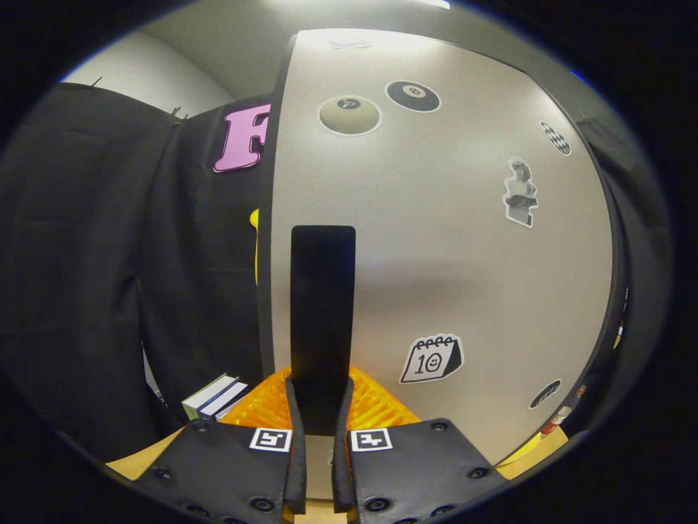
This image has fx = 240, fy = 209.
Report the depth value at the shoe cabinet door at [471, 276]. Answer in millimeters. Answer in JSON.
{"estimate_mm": 151}
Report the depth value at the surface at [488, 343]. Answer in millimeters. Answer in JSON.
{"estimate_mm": 151}
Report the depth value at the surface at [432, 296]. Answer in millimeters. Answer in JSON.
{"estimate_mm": 151}
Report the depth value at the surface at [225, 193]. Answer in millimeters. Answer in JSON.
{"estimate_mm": 671}
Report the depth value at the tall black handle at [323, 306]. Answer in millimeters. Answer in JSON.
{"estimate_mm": 110}
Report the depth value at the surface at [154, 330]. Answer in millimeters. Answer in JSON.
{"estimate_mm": 641}
